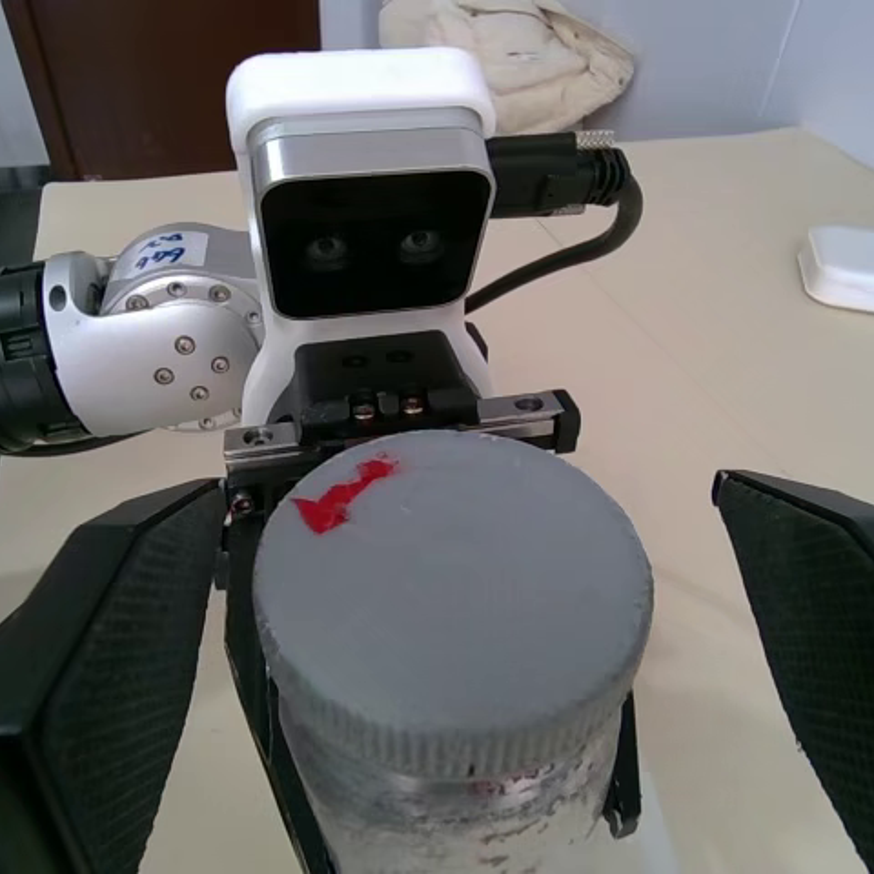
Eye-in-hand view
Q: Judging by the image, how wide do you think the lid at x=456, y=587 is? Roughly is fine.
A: 4 centimetres
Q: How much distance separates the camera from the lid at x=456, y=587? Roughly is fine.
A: 8 centimetres
